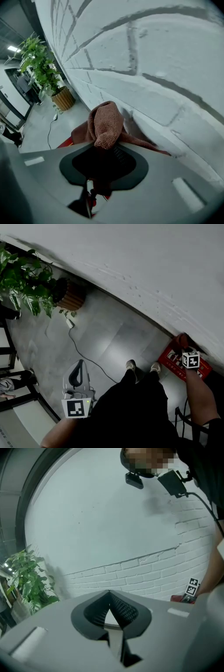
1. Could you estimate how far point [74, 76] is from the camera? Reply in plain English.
Point [74, 76] sits about 16.4 inches away.
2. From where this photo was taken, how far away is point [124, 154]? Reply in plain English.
Approximately 3.0 inches.
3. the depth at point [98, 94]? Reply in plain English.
Point [98, 94] sits about 9.2 inches away.
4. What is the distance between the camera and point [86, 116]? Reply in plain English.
About 38.7 inches from the camera.
